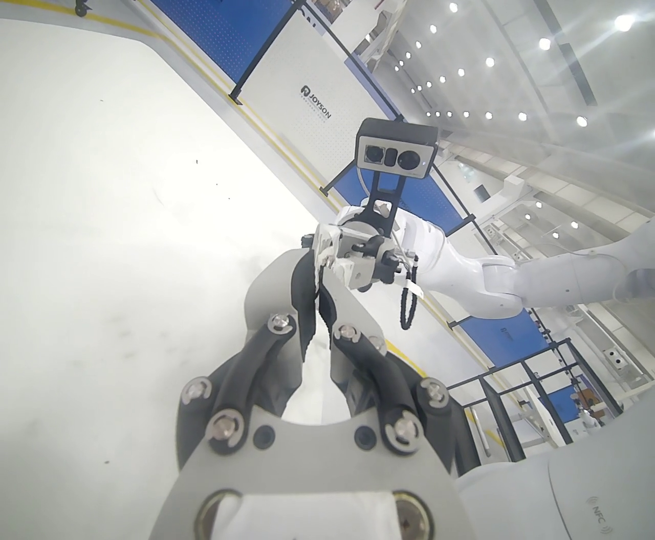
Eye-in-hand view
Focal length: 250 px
**Question:** For this image, determine the depth of the spot at pixel (206, 152). Answer in m. No need to be exact.
**Answer:** 0.4 m.

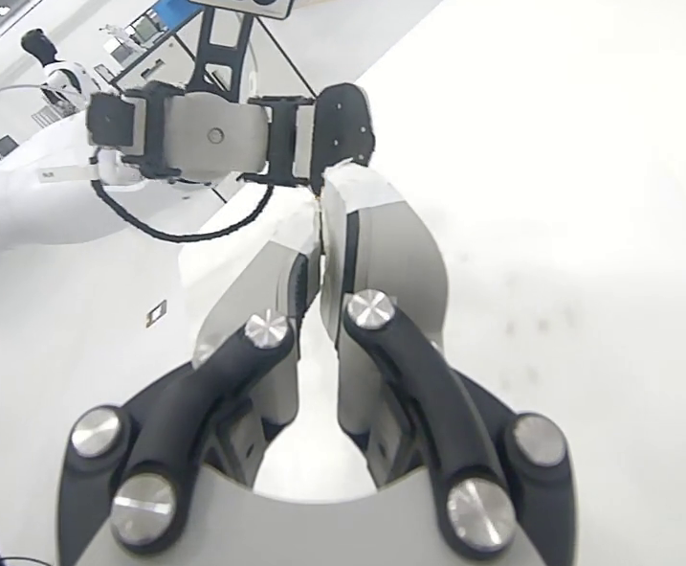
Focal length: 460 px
**Question:** For this image, determine the depth of the spot at pixel (541, 241). Answer in m. No need to be exact.
**Answer:** 0.3 m.

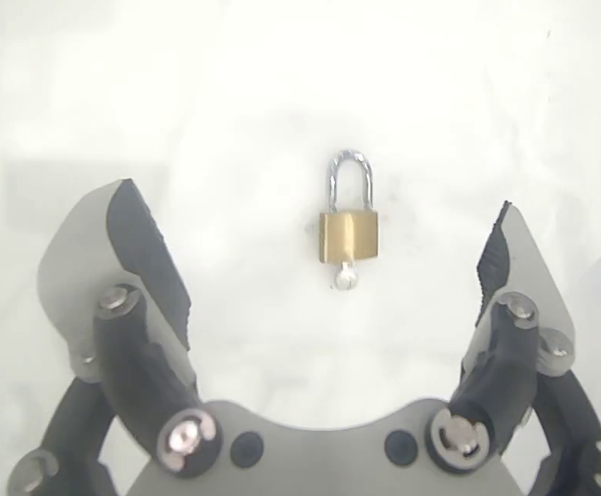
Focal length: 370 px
**Question:** For this image, determine the depth of the spot at pixel (48, 170). Answer in m. No need to be exact.
**Answer:** 0.2 m.

